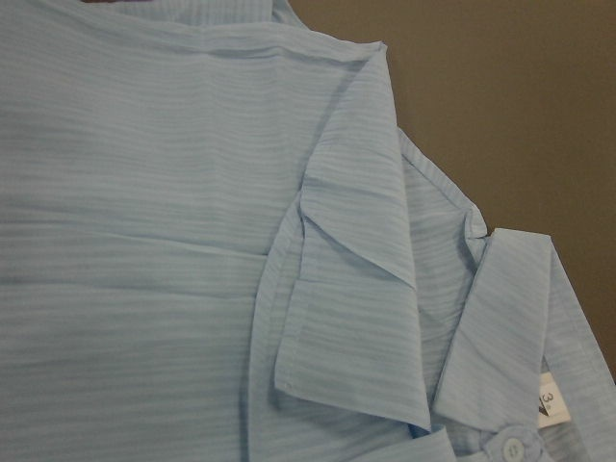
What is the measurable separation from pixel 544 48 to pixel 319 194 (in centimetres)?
26.0

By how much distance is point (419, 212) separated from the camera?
0.896 feet

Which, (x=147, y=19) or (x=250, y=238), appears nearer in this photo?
(x=250, y=238)

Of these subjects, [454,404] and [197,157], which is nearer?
[454,404]

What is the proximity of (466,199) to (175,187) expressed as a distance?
0.587ft

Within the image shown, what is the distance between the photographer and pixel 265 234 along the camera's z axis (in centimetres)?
24.3

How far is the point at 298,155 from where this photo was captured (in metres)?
0.271

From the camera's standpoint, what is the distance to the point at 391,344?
0.730 ft

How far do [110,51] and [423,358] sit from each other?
25.3cm

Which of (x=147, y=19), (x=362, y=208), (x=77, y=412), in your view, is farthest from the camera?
(x=147, y=19)

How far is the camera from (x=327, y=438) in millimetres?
201

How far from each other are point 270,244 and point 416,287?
0.084m

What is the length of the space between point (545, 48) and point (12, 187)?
401 millimetres

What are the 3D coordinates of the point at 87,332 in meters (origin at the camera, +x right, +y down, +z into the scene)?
(-0.099, 0.046, 0.199)

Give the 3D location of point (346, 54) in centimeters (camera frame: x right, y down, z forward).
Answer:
(2.6, -12.3, 31.3)

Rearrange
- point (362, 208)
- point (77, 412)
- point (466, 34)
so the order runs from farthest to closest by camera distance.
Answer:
point (466, 34) → point (362, 208) → point (77, 412)

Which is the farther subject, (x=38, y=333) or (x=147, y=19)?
(x=147, y=19)

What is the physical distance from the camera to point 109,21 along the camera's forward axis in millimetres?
277

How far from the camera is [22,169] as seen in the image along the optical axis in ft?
0.739

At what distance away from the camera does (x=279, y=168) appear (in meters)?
0.263

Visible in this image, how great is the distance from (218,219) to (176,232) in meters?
0.023

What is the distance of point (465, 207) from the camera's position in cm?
28.3

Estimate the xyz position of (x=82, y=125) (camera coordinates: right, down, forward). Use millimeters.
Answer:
(-124, -57, 243)
